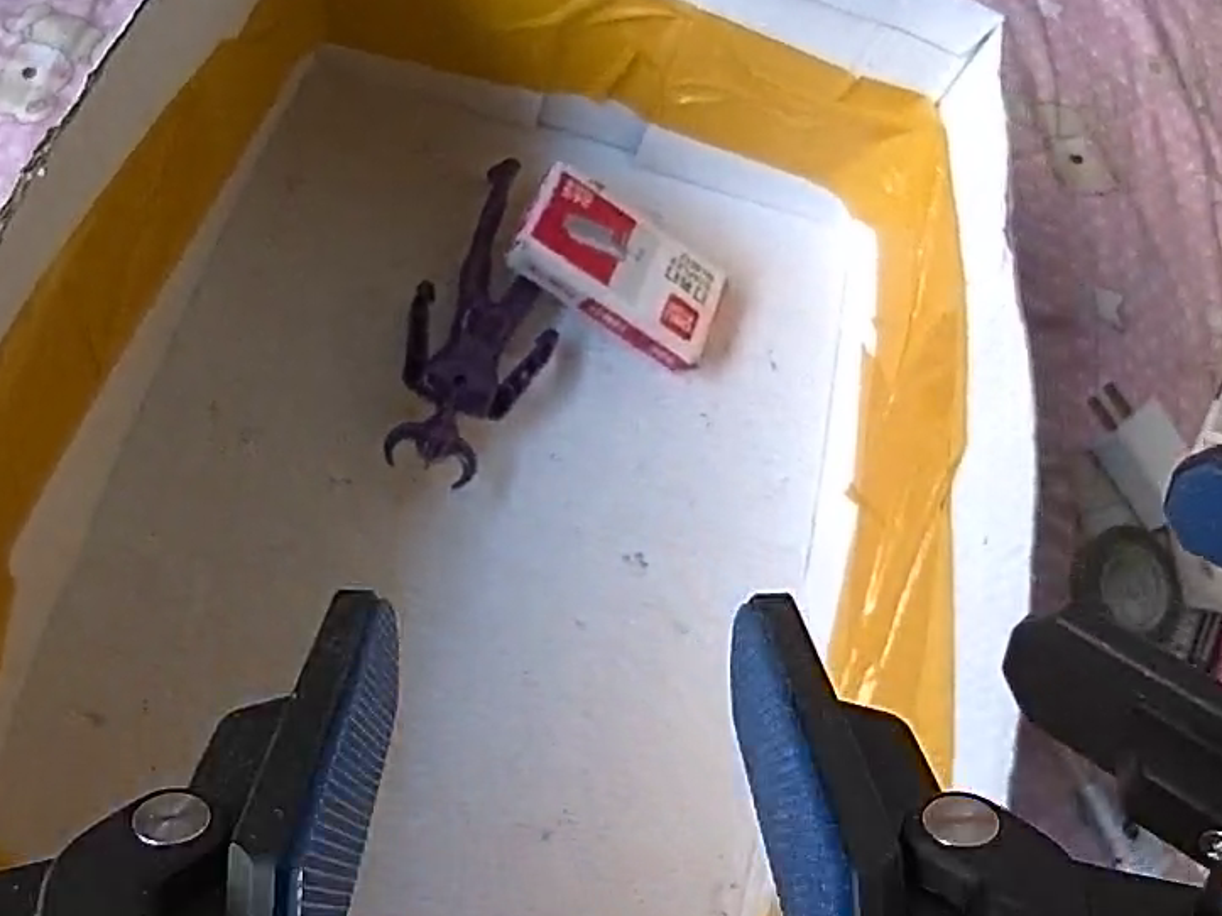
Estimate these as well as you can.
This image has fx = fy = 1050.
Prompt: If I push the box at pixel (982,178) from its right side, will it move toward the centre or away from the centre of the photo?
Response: toward the centre

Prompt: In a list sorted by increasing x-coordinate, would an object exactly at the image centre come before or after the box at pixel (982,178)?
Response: before

